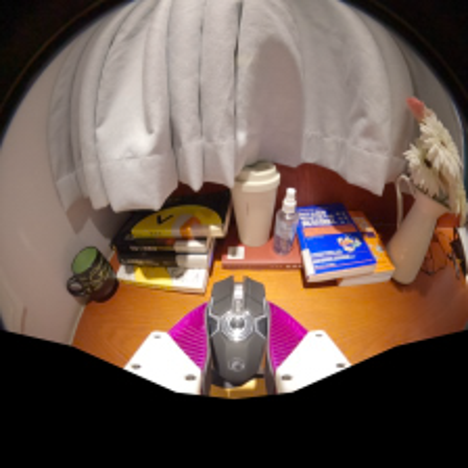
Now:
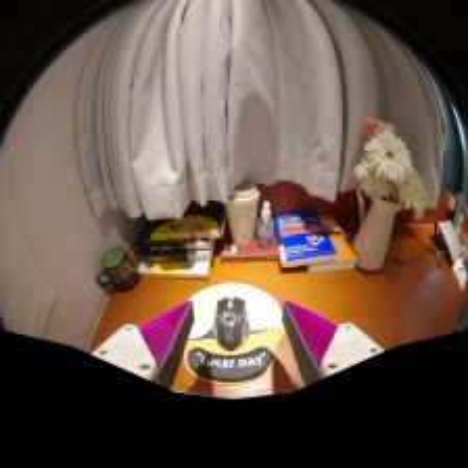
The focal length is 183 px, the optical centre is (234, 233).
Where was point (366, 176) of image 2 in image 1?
[419, 166]
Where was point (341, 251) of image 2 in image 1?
[380, 260]
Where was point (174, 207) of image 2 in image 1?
[148, 191]
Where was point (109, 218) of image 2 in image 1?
[83, 208]
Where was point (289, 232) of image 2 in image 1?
[315, 232]
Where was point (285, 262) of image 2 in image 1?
[312, 274]
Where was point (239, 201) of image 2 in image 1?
[251, 185]
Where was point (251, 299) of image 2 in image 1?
hidden
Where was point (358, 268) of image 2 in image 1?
[393, 281]
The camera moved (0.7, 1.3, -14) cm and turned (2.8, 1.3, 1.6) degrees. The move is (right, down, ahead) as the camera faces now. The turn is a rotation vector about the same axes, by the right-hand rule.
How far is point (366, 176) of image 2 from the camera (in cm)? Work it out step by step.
Same point in image 1: (419, 166)
Lens distortion: too large to triangulate
Depth ≈ 29.8 cm
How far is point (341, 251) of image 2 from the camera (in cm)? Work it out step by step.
Same point in image 1: (380, 260)
Lens distortion: too large to triangulate
Depth ≈ 44.2 cm
